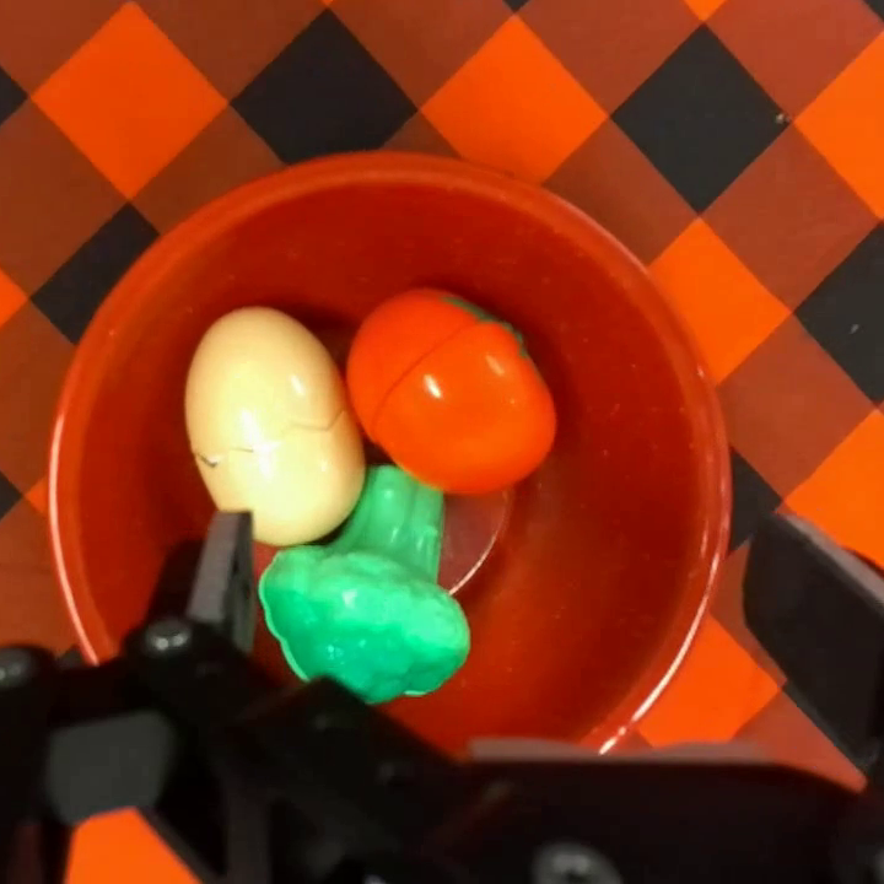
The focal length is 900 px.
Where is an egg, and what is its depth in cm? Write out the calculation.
Position in the image: (275, 424)
Edges: (229, 313), (311, 542)
Apparent size = sqrt((311 - 229)^2 + (542 - 313)^2) = 243 px
Physical size: about 6.4 cm
Depth = focal length * physical size / apparent size = 900 * 6.4 / 243 = 23.7 cm
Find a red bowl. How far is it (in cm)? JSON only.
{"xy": [600, 490], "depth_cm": 24.6}
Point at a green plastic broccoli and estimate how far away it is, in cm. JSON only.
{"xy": [365, 619], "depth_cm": 21.4}
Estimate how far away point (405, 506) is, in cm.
23.9
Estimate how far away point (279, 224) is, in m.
0.23
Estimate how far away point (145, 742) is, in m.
0.11
